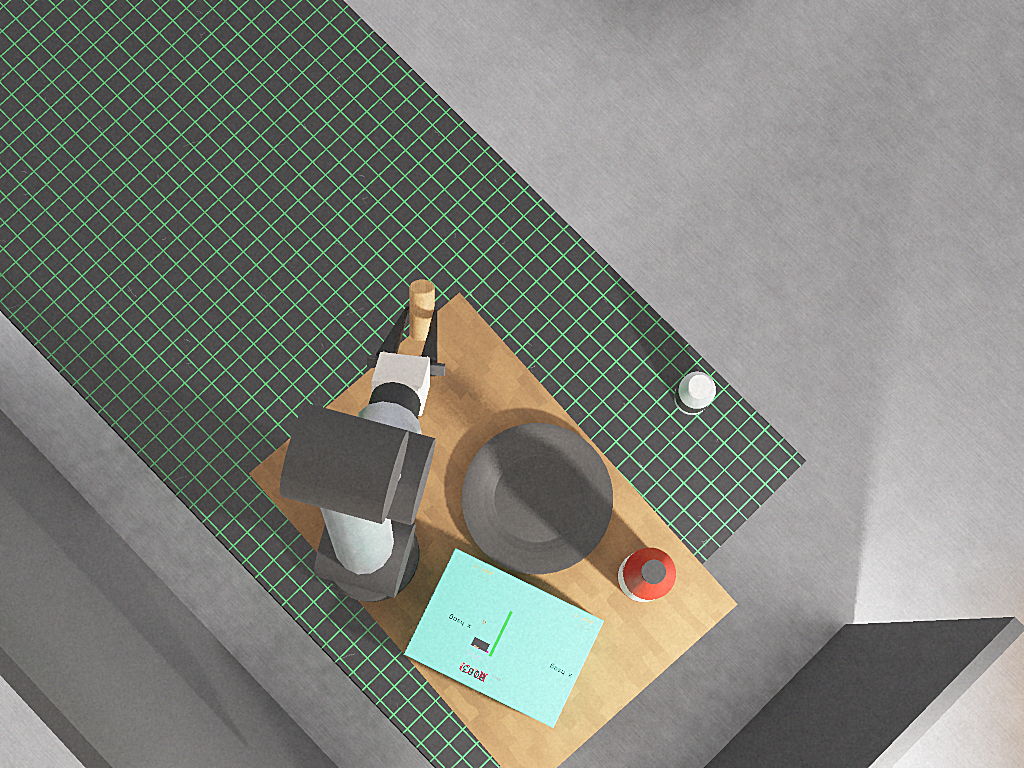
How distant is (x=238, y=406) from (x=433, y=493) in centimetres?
29.3

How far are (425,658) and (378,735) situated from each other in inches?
39.09

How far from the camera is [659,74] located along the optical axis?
133.35 inches

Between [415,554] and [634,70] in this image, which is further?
[634,70]

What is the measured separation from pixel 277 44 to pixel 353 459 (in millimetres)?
935

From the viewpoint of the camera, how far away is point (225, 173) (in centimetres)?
242.1

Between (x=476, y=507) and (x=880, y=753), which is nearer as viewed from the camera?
(x=880, y=753)

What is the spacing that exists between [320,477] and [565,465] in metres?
0.69

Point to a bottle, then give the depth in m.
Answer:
[646, 575], 2.151 m

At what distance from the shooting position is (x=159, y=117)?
95.76 inches

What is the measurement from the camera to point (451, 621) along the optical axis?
89.28 inches

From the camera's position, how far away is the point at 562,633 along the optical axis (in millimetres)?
2266

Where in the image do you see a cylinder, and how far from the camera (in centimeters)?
(421, 308), 210.5 centimeters

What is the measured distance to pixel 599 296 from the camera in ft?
7.87

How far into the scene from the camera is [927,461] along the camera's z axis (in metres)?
3.28

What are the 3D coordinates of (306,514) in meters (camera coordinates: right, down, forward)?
(-0.278, 0.177, 2.351)

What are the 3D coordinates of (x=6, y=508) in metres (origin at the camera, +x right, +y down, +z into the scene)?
(-0.725, 0.179, 2.491)

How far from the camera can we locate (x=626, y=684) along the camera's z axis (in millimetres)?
2320

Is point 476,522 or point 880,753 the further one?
point 476,522
